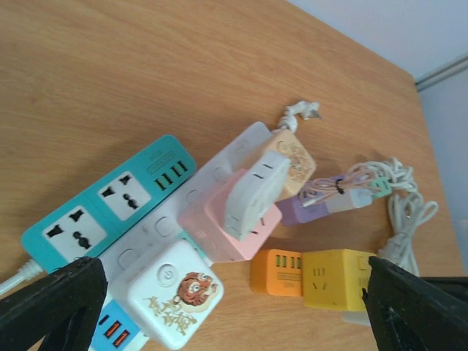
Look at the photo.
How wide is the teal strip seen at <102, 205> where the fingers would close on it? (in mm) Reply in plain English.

About 49 mm.

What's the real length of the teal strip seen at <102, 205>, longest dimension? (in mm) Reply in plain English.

Around 159 mm, longest side.

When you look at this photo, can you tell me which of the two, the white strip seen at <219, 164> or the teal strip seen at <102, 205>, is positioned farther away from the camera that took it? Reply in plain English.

The white strip is further.

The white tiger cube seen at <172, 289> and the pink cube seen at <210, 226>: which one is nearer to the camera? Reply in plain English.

Pretty sure it's the white tiger cube.

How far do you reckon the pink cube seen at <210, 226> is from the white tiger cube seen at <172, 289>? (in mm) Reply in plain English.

58 mm or so.

